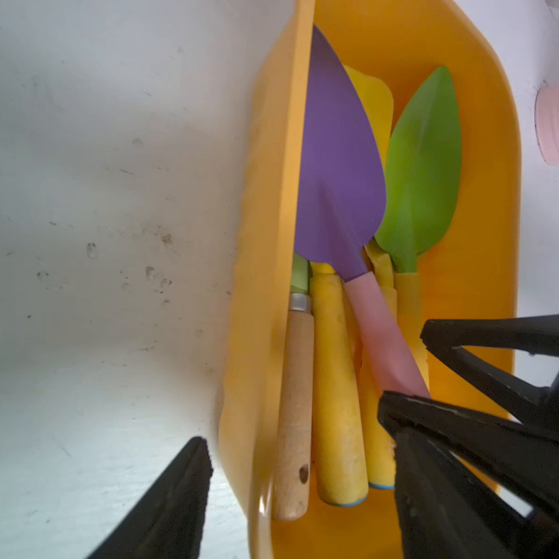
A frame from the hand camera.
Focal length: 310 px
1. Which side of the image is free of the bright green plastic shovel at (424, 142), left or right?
left
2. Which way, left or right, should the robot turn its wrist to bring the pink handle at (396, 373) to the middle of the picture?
right
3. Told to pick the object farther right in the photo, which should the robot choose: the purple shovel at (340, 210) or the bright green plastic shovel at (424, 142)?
the bright green plastic shovel
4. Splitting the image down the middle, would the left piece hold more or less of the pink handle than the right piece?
less
